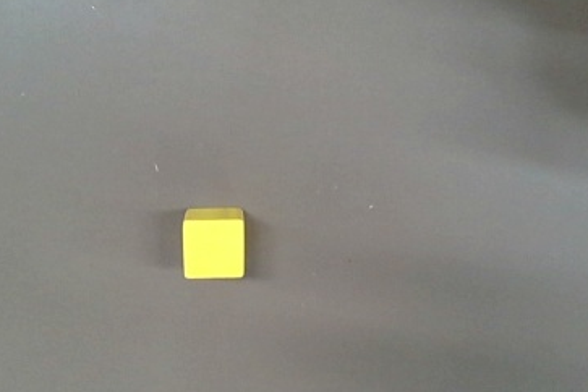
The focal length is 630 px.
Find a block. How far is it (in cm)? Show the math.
Location: (211, 230)
Endpoints: (183, 242), (243, 242)
Size in pixels = 243 - 183 = 60 px
Physical size ~ 4.9 cm
Depth = focal length * physical size / size in pixels = 630 * 4.9 / 60 = 51.5 cm
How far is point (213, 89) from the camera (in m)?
0.534
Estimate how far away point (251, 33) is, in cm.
52.5
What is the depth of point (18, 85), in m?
0.534
